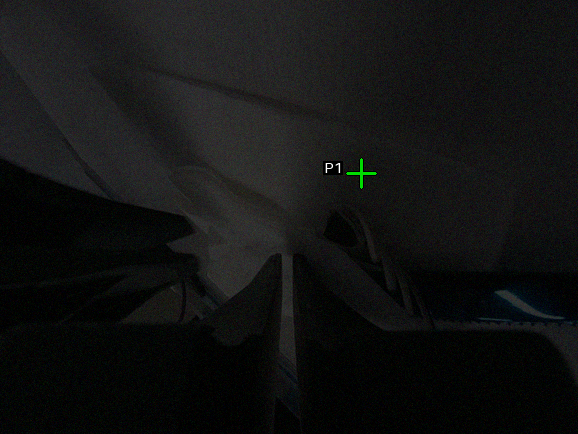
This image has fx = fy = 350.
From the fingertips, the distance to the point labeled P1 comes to 66 mm.
